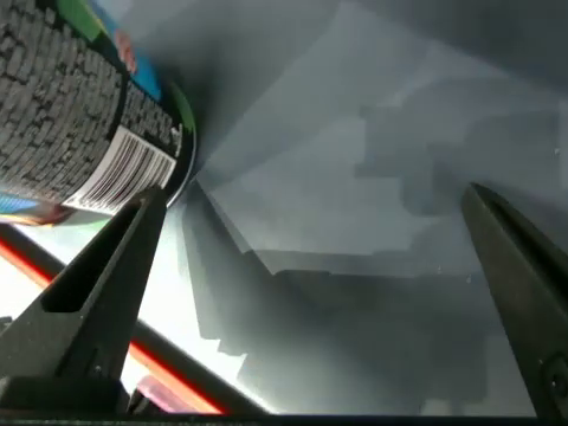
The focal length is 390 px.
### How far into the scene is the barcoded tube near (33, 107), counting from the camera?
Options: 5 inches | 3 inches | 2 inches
3 inches

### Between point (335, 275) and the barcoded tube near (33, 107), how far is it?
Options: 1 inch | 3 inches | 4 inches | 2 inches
4 inches

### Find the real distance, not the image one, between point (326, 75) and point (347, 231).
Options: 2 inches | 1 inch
2 inches

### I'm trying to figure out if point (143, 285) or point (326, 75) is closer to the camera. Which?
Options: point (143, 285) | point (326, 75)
point (143, 285)

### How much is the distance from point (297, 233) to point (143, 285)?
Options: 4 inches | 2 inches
2 inches

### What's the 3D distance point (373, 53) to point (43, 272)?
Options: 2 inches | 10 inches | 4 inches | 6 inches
6 inches

